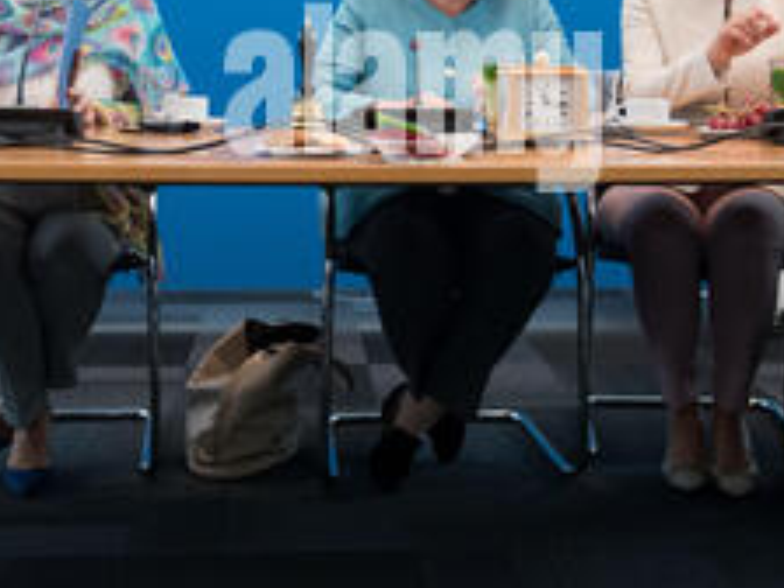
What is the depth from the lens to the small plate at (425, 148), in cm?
159.1
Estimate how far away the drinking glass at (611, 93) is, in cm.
215.7
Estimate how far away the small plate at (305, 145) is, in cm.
165.8
